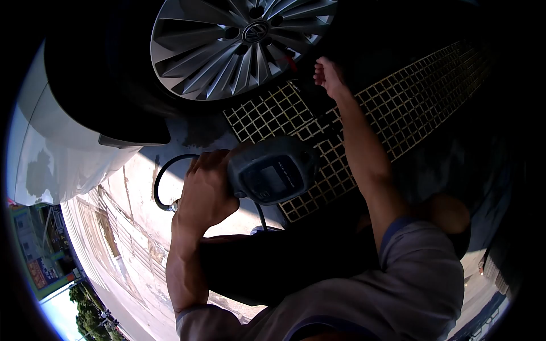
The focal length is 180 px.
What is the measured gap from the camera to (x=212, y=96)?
408mm

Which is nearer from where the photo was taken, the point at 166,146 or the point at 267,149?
the point at 267,149

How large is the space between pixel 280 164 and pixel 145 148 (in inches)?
36.10

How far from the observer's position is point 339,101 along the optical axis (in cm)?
38.5

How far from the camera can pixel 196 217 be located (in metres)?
0.222

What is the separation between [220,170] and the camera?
24.1cm

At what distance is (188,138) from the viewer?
684mm

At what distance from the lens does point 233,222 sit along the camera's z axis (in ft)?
2.306

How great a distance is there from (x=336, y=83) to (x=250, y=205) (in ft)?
1.717

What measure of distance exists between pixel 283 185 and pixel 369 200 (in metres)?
0.173

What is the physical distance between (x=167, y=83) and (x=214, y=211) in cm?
26.3

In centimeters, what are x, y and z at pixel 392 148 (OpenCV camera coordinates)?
(41.9, -9.6, 51.1)

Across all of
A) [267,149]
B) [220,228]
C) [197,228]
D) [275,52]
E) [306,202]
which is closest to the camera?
[267,149]

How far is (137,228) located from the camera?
3.381 feet

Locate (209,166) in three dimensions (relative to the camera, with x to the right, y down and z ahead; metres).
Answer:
(-0.093, -0.012, 0.241)

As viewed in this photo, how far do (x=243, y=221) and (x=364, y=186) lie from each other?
52.2 cm

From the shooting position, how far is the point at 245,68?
14.77 inches

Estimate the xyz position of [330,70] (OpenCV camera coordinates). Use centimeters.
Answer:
(14.1, -26.5, 36.7)

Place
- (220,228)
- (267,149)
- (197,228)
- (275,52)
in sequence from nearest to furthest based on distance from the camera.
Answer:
(267,149) < (197,228) < (275,52) < (220,228)

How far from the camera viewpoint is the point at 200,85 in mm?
335

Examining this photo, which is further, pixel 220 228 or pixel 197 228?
pixel 220 228

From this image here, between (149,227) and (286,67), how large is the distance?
1278mm
